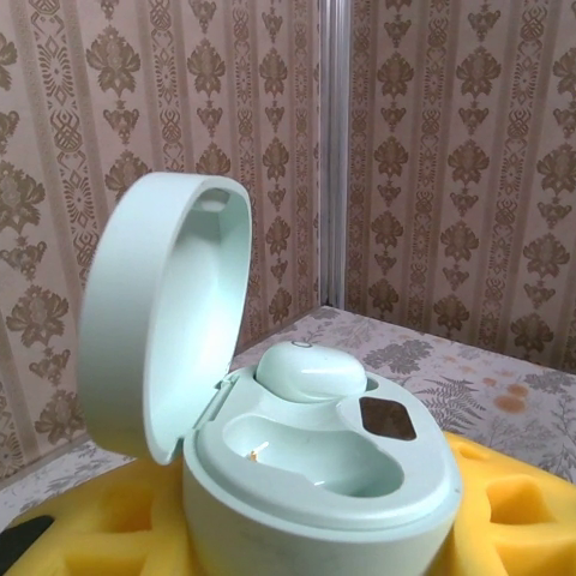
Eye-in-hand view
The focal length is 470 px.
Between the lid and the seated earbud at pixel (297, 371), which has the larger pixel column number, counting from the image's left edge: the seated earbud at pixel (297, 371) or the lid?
The seated earbud.
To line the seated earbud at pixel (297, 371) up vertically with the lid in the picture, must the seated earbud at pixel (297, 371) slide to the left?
Yes.
